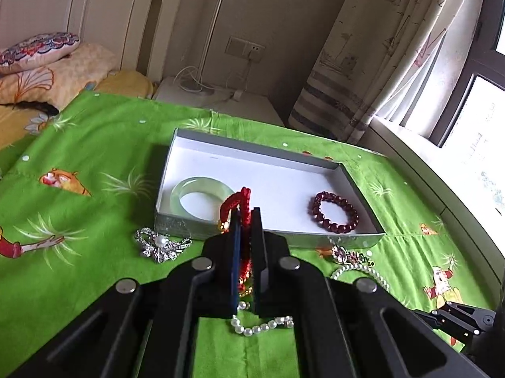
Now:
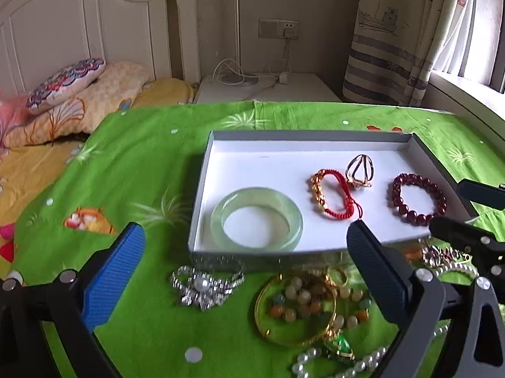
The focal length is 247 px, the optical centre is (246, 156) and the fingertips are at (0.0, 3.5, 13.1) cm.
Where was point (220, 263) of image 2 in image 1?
[178, 226]
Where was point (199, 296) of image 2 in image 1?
[157, 251]
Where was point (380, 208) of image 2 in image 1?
[301, 213]
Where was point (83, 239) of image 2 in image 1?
[58, 195]
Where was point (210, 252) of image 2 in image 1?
[173, 215]
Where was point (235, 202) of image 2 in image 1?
[189, 186]
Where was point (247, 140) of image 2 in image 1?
[204, 141]
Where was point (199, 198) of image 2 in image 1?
[163, 176]
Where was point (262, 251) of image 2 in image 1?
[210, 221]
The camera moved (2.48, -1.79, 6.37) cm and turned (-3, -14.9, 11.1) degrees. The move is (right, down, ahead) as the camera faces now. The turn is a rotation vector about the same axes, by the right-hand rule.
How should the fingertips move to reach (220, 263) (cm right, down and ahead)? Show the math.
Same point in image 1: (178, 226)
Lens distortion: small
With the camera's turn undone = (178, 226) rotated by (3, 14.9, -11.1) degrees = (257, 216)
Disparity in y = 216 - 263 = -47 px
Pixels from centre = 216 - 156 = 60 px
Depth = (focal length * move down - pixels from centre * move ahead) / disparity = (247 * (-1.79) - 60 * 6.37) / (-47) = (-442.13 - 382.2) / (-47) = -824.33 / (-47) = 17.5 cm
Right of the camera: about -2.0 cm
Down from the camera: about 8.1 cm
From the fingertips = (right, down, depth) - fingertips = (-2.0, 8.1, 17.5) - (0.0, 3.5, 13.1) = (-2.0, 4.6, 4.4) cm
Is that point where the fingertips would close? no
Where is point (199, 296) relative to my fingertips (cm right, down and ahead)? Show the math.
Same point in image 1: (157, 251)
Lens distortion: too large to triangulate
Depth by eye: about 15.5 cm
Right of the camera: about -3.4 cm
Down from the camera: about 10.2 cm
From the fingertips = (right, down, depth) - fingertips = (-3.4, 10.2, 15.5) - (0.0, 3.5, 13.1) = (-3.4, 6.7, 2.4) cm
Is that point where the fingertips would close? no
